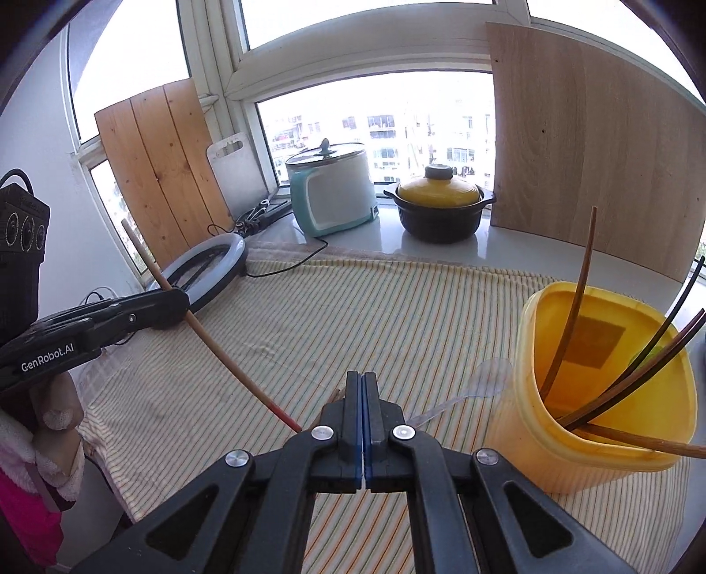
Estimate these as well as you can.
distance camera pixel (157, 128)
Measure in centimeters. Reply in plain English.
Pixel (157, 128) appears at a camera distance of 37.6 centimeters.
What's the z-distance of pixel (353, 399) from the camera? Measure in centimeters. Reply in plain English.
The estimated depth of pixel (353, 399) from the camera is 9.8 centimeters.
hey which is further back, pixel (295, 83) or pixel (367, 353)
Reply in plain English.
Comparing how far pixel (295, 83) and pixel (367, 353) are from the camera, the farther is pixel (295, 83).
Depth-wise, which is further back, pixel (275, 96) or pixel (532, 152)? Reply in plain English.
Comparing pixel (532, 152) and pixel (275, 96), the more distant object is pixel (275, 96).
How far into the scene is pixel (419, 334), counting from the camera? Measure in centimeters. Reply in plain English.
From where the picture was taken, pixel (419, 334) is about 30.8 centimeters away.
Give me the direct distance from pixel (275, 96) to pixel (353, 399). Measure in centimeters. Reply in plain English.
The direct distance between pixel (275, 96) and pixel (353, 399) works out to 74.6 centimeters.
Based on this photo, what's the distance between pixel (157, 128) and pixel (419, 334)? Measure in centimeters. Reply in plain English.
Taking depth into account, pixel (157, 128) and pixel (419, 334) are 66.3 centimeters apart.
